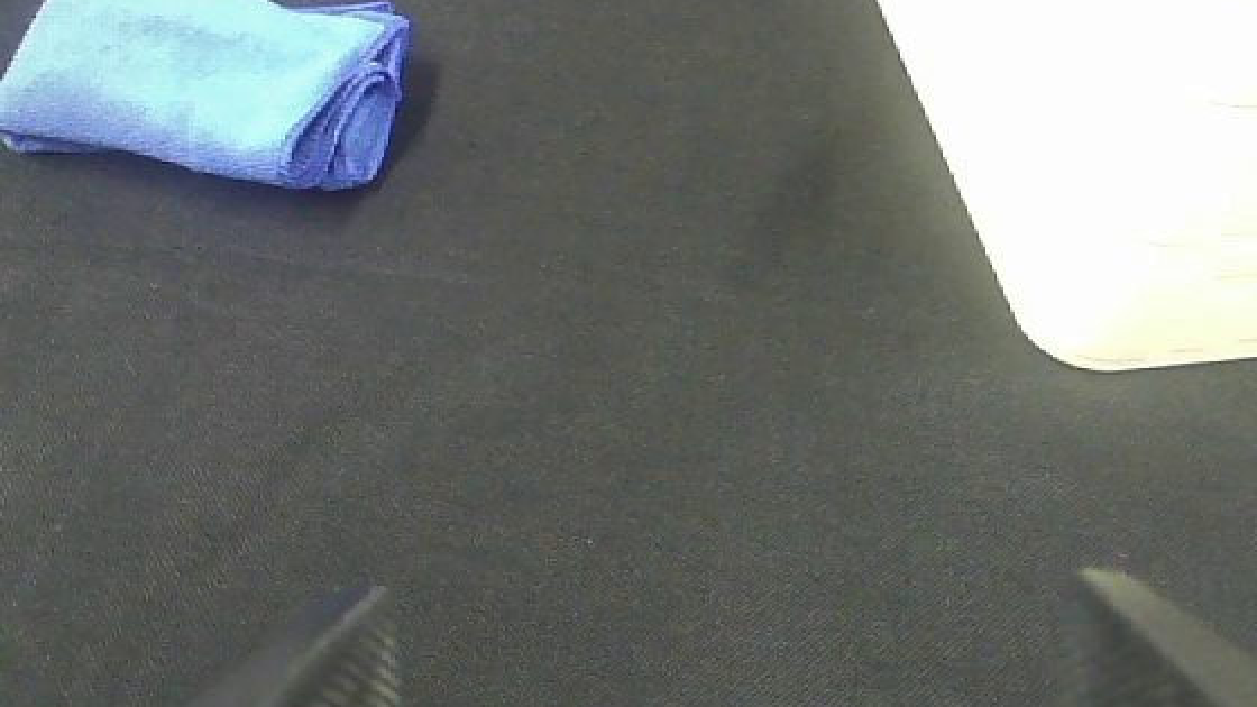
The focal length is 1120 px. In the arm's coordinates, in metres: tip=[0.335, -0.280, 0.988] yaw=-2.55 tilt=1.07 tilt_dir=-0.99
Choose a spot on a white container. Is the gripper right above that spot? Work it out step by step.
White container: at (1168, 115)
Where the gripper would land: below the picture
Gap right in the picture ~ 0.144 m
Gap up in the picture ~ 0.226 m
Picture right, in the arm's axes = (cos(yaw), sin(yaw)) = (cos(-2.55), sin(-2.55)) = (-0.830, -0.558)
Picture up, in the arm's axes = (-sin(yaw), cos(yaw)) = (0.558, -0.830)
Move = gap right * picture right + gap up * picture up = 0.144 * (-0.830, -0.558) + 0.226 * (0.558, -0.830) = (0.007, -0.268) m
New position = tip + move = (0.335, -0.280) + (0.007, -0.268) = (0.342, -0.548) m
Length of the move = sqrt(0.007**2 + (-0.268)**2) = 0.268 m
Lined up (within 0.02 m)? 0.268 >= 0.02, so no
